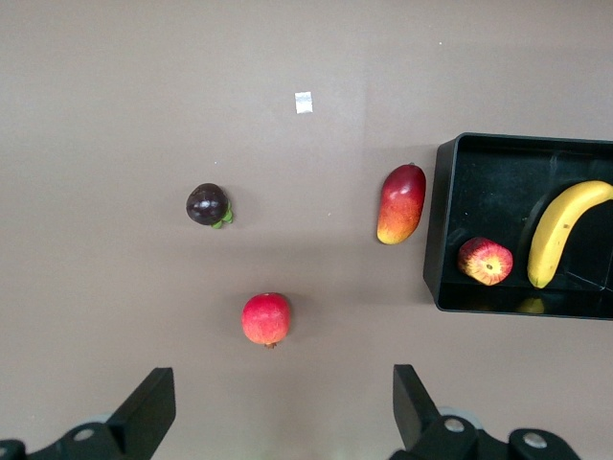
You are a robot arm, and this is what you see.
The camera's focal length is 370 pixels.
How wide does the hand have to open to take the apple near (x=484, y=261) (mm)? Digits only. 77
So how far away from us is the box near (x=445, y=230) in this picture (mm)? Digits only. 501
